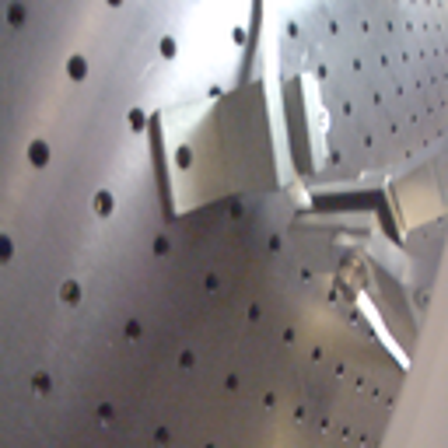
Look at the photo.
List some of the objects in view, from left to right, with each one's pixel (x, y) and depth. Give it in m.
metal plate: [124, 323]; 0.122 m
silver metal bracket: [257, 138]; 0.127 m

